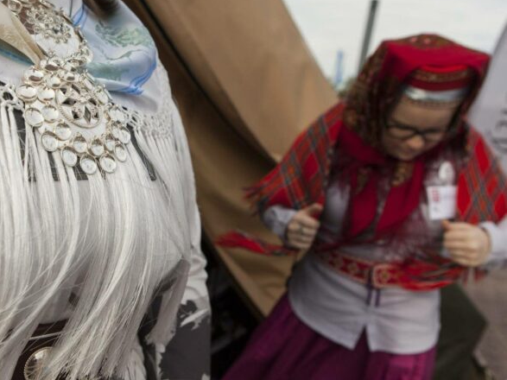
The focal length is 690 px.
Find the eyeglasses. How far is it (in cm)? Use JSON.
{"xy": [412, 131], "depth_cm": 149.6}
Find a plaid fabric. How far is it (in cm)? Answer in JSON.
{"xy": [294, 180], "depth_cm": 167.8}
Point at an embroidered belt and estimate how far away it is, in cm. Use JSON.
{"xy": [364, 269], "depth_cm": 164.5}
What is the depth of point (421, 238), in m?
1.60
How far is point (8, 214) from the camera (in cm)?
86.7
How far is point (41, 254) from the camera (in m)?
0.89
